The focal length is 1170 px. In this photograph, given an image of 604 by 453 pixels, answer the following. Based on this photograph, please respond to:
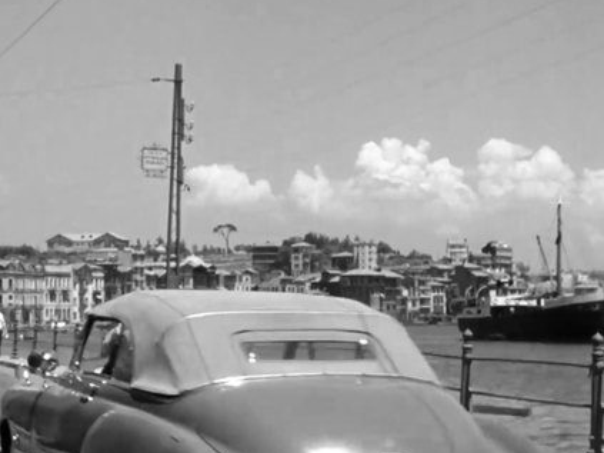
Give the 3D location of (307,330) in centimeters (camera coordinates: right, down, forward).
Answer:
(3, 51, 576)

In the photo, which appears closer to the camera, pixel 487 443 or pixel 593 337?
pixel 487 443

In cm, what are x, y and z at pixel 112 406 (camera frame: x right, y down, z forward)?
(-94, 89, 577)

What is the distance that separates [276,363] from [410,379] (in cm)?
71

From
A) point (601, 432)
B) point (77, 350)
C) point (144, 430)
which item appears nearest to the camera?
point (144, 430)

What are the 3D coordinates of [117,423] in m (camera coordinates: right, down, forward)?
(-0.86, 0.92, 5.46)

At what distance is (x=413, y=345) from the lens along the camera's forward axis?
6081mm

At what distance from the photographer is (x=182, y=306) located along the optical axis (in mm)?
5825

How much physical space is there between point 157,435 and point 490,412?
873 cm

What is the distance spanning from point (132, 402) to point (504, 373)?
6121cm

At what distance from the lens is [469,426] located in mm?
5300

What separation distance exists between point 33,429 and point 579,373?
2370 inches

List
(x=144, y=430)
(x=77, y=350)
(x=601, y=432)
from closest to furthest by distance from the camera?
(x=144, y=430), (x=77, y=350), (x=601, y=432)

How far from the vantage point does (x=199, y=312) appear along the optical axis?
5730 mm

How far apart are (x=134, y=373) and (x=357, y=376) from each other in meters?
1.10

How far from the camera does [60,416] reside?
6454 mm

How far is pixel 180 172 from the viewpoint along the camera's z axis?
117ft

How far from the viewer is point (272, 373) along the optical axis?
5.35m

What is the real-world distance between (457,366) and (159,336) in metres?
54.9

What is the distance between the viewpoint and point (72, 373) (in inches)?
266

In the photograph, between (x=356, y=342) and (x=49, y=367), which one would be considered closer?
(x=356, y=342)

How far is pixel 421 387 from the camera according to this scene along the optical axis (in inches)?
219

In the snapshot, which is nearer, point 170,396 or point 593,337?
point 170,396
